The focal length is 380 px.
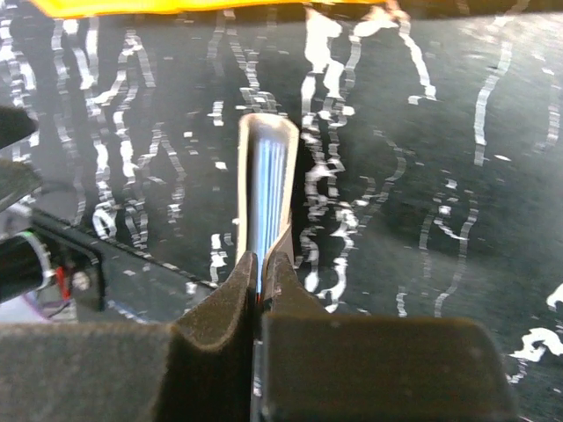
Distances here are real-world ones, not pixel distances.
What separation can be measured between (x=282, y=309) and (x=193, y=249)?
225mm

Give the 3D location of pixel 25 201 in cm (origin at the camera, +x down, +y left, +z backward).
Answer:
(-1.0, 28.3, -42.1)

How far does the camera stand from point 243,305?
3.53 inches

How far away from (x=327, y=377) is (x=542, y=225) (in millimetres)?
186

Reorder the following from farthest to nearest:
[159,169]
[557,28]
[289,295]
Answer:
1. [159,169]
2. [557,28]
3. [289,295]

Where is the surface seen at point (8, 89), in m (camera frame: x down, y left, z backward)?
(-0.121, 0.271, -0.378)

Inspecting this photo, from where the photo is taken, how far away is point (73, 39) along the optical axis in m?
0.309

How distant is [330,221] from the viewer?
23.2 centimetres

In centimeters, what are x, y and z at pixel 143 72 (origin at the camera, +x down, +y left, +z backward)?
(-10.1, 10.0, -27.9)

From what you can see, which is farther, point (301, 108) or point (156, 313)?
point (156, 313)

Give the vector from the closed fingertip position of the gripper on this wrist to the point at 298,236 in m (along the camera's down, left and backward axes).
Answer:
(-0.002, -0.018, -0.097)

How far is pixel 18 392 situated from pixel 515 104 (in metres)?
0.197

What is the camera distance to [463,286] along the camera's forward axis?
0.658 ft

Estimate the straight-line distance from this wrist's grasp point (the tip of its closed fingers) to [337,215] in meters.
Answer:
0.090

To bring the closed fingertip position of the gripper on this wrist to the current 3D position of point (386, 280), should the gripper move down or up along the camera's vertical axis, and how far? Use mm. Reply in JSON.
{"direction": "down", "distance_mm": 22}

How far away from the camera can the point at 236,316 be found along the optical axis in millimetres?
82

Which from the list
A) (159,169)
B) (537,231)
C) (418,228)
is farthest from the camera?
(159,169)

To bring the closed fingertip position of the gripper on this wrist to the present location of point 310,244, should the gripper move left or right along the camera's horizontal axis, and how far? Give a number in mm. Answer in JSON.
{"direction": "right", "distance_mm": 25}

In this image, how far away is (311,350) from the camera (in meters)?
0.033

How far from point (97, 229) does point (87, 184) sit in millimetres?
44

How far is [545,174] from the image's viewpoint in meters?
0.169

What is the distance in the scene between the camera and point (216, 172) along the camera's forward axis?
268 mm

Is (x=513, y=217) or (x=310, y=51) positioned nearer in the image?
(x=513, y=217)

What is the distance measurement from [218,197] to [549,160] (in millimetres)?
196

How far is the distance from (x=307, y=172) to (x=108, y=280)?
25.7 cm

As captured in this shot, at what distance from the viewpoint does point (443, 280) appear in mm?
205

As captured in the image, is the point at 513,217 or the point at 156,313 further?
the point at 156,313
